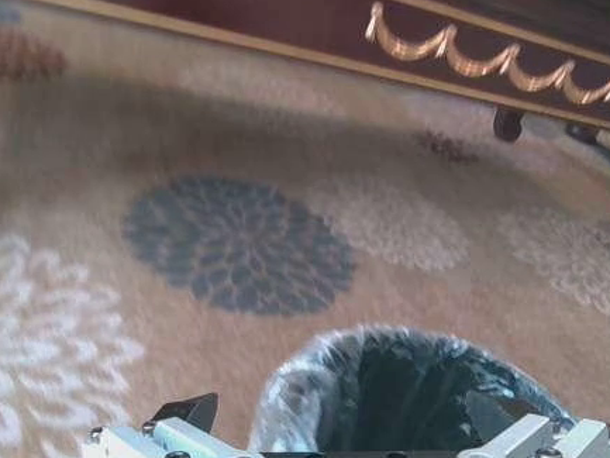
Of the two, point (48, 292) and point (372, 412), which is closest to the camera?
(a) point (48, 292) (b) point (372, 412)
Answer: (b) point (372, 412)
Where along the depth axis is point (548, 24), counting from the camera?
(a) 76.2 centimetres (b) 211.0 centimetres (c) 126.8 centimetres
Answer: (a) 76.2 centimetres
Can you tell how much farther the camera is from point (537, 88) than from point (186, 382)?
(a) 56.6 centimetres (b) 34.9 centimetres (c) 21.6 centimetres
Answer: (c) 21.6 centimetres
